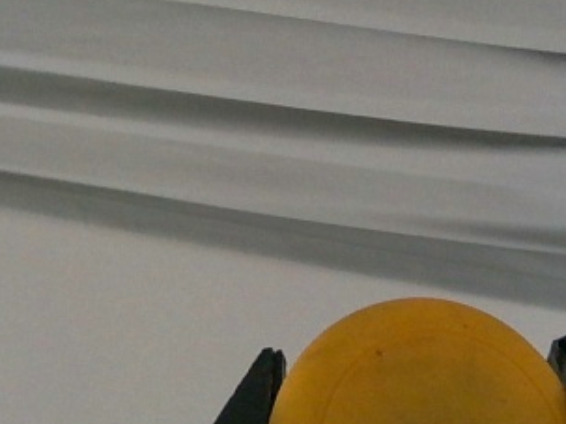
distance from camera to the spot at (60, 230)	88.0 centimetres
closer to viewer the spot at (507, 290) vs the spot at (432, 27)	The spot at (432, 27)
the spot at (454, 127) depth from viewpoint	61.8 centimetres
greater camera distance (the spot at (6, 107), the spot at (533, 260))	The spot at (533, 260)
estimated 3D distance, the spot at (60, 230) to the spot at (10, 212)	6.5 centimetres
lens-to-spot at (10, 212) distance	88.8 centimetres
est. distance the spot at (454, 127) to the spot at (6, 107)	39.9 centimetres
